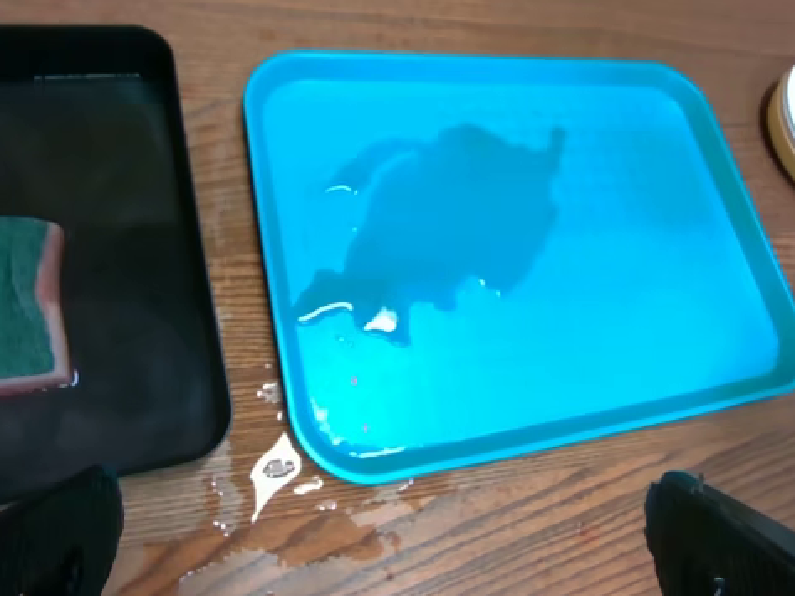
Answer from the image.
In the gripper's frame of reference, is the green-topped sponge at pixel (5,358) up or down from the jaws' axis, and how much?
Down by 7.2 cm.

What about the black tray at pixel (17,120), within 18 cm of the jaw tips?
No.

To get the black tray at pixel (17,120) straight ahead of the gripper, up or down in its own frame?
Up.

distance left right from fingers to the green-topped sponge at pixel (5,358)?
Left by 19.1 cm.

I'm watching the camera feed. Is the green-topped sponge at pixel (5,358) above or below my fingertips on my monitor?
Above.

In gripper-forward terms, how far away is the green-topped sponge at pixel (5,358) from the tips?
Approx. 16.1 cm.

